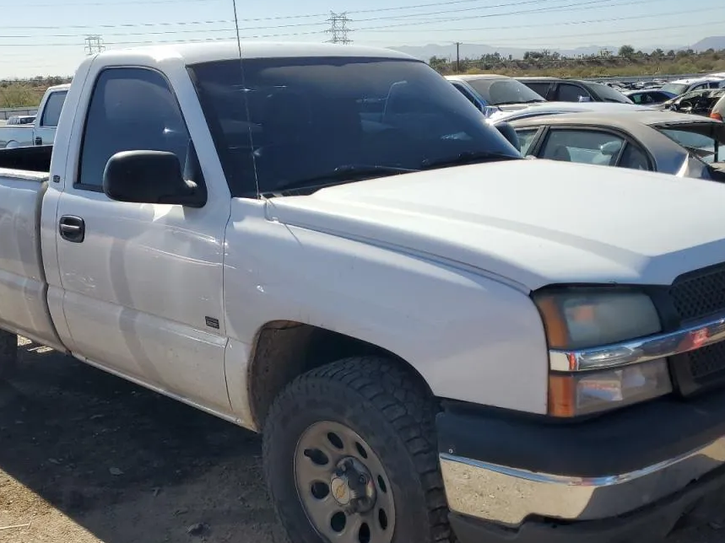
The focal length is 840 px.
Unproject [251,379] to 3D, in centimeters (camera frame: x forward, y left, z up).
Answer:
(321, 43, -42)

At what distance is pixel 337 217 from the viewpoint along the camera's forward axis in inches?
113

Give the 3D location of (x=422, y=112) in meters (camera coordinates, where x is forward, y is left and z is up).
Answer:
(3.96, -0.28, 0.74)

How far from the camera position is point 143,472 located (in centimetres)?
421

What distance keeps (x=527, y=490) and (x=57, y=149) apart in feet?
9.47

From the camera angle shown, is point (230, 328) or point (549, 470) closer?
point (549, 470)

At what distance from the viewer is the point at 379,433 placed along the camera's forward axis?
8.66 ft

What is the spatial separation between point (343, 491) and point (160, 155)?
138 cm

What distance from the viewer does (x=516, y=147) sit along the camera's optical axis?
14.4 feet

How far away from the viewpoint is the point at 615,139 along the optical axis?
6418mm

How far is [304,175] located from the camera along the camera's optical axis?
3.36 m

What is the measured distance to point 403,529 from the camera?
2.66 m

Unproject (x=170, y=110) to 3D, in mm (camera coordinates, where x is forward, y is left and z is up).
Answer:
(3635, 830, 691)

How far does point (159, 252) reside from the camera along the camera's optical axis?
11.3 feet

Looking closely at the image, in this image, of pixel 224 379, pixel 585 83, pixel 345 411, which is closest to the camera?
pixel 345 411

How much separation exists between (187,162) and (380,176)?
793 millimetres

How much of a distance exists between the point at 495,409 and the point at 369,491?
659mm

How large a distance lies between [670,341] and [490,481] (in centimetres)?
64

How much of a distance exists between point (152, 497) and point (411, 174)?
1.96 meters

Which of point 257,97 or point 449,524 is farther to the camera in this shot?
point 257,97

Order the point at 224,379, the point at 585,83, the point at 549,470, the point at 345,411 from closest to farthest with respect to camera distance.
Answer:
1. the point at 549,470
2. the point at 345,411
3. the point at 224,379
4. the point at 585,83

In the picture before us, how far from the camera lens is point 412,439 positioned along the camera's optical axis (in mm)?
2582
